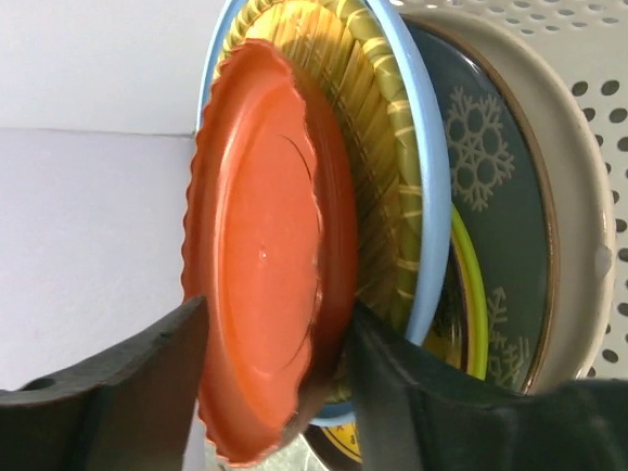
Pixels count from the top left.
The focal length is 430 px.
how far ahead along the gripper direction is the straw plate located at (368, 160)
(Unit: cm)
About 2.1 cm along the axis.
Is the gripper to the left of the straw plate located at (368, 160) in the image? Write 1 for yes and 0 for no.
1
